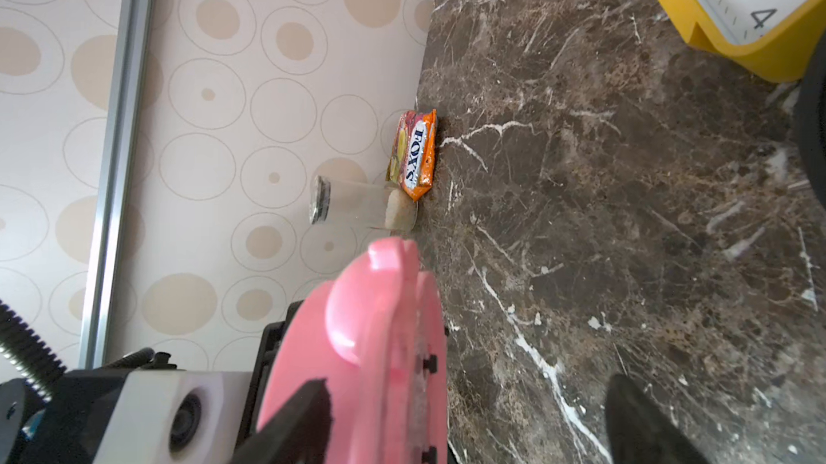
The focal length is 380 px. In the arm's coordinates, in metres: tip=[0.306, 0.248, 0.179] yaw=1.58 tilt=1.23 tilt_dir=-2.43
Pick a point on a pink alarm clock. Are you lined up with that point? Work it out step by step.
Pink alarm clock: at (378, 374)
Spot straight below the gripper: (469, 397)
Gap right in the picture ≈ -0.002 m
Gap up in the picture ≈ 0.005 m
Picture right, in the arm's axes = (cos(yaw), sin(yaw)) = (cos(1.58), sin(1.58)) = (-0.009, 1.000)
Picture up, in the arm's axes = (-sin(yaw), cos(yaw)) = (-1.000, -0.009)
Move = gap right × picture right + gap up × picture up = -0.002 × (-0.009, 1.000) + 0.005 × (-1.000, -0.009) = (-0.005, -0.002) m
Target = tip + move = (0.306, 0.248) + (-0.005, -0.002) = (0.301, 0.246) m
Length of the move = √((-0.005)² + (-0.002)²) = 0.005 m
Lined up (within 0.02 m)? 0.005 < 0.02, so yes
